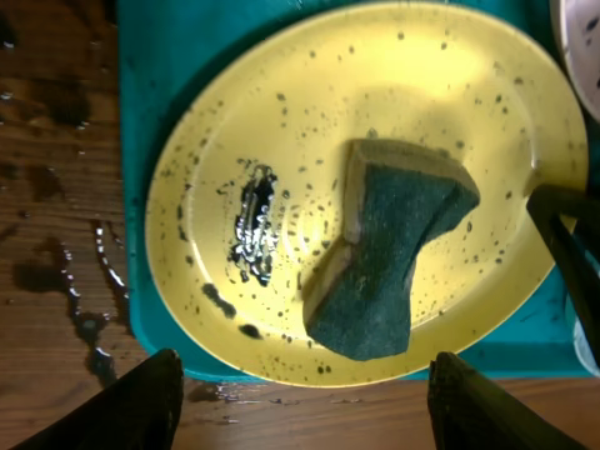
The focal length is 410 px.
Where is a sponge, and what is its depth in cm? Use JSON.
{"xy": [411, 194], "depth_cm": 14.8}
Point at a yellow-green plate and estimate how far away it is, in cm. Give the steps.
Pixel: (423, 74)
Opposite edges: (159, 290), (573, 96)
Size in the image = √((573 − 159)² + (290 − 96)²) = 457 px
Actual size ≈ 17.6 cm
Depth = focal length × actual size / size in the image = 410 × 17.6 / 457 = 15.8 cm
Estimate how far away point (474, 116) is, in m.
0.164
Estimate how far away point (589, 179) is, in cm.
19.6
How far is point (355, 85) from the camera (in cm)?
15.0
